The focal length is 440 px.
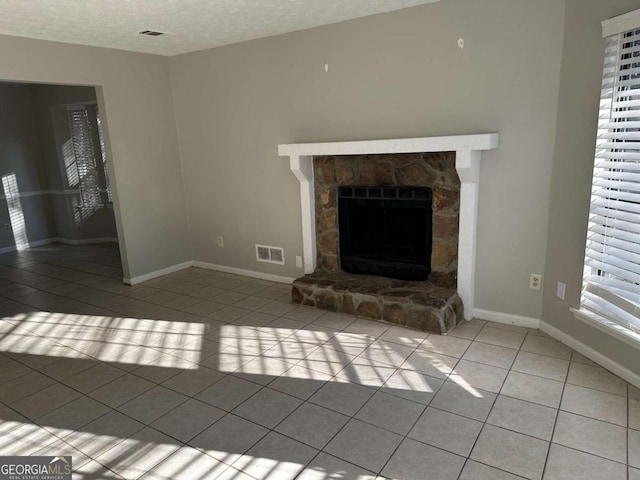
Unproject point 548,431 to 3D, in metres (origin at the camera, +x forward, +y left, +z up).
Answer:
(2.13, -1.10, -0.93)

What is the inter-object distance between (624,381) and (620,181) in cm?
114

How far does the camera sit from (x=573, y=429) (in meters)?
2.14

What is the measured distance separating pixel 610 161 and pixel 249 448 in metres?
2.53

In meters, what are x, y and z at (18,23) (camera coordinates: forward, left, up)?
(3.24, 2.21, 1.59)

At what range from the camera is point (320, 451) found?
6.77 feet

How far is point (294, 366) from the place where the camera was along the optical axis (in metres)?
2.86

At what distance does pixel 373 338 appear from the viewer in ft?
10.5

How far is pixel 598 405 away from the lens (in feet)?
7.60

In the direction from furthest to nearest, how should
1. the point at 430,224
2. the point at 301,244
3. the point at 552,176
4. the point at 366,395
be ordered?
the point at 301,244 > the point at 430,224 > the point at 552,176 > the point at 366,395

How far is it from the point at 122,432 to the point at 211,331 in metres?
1.23

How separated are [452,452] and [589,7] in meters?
2.58

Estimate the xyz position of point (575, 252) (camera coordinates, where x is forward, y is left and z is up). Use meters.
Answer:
(2.85, -1.65, -0.08)

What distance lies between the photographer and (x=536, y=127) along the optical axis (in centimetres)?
298

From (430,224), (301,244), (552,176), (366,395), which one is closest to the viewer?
(366,395)

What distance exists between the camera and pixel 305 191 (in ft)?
13.4

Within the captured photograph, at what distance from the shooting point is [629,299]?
2.46 m

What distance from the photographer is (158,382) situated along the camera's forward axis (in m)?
2.74

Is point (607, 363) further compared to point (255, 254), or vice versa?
point (255, 254)

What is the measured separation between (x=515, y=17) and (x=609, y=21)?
64cm

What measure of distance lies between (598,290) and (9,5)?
4102 mm

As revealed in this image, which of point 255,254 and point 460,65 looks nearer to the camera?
point 460,65

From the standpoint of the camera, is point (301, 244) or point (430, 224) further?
point (301, 244)
